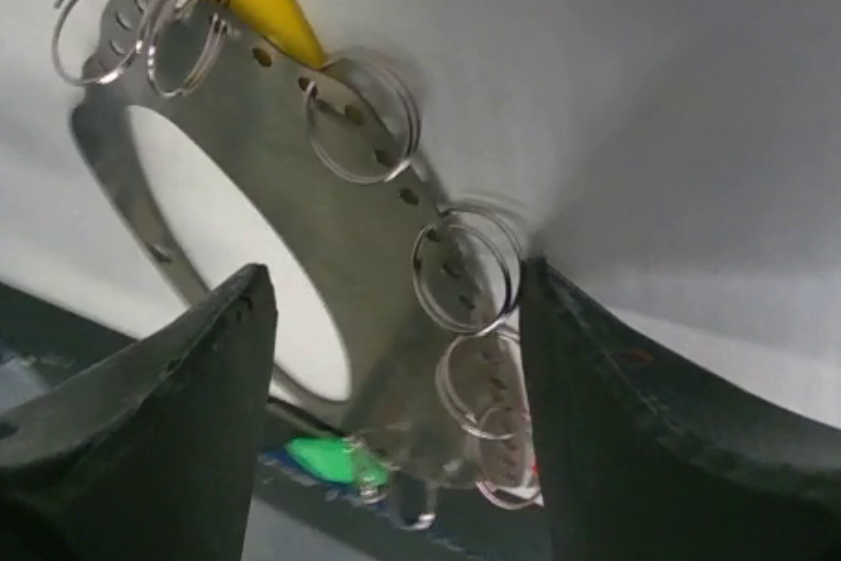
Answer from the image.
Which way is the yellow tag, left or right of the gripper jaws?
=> Left, as far as I can tell.
